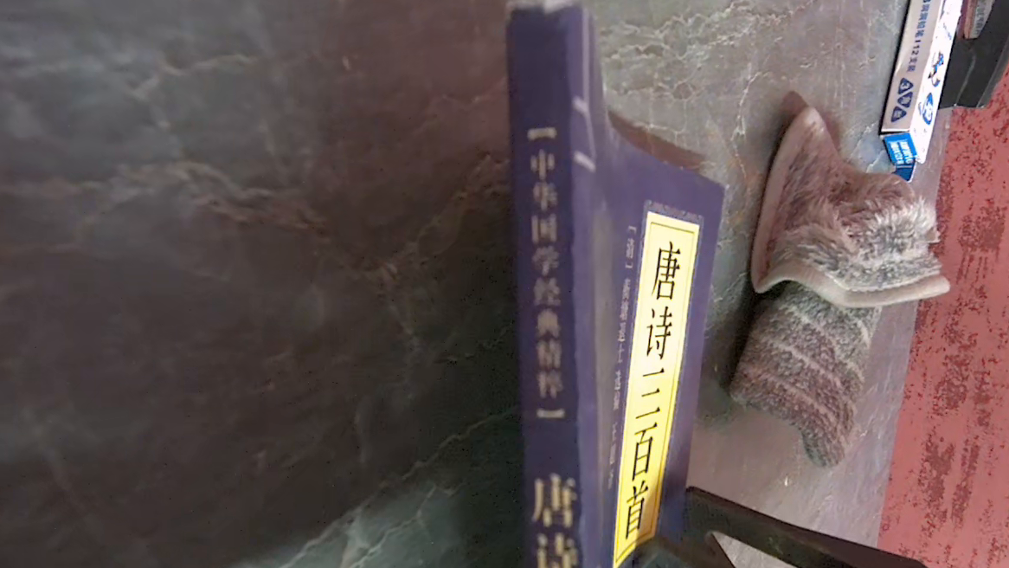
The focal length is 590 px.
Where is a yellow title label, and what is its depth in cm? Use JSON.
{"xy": [672, 235], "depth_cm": 14.7}
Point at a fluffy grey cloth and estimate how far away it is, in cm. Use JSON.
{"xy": [845, 225], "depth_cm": 20.2}
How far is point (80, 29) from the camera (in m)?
0.07
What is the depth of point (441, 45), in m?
0.11
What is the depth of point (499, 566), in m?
0.14
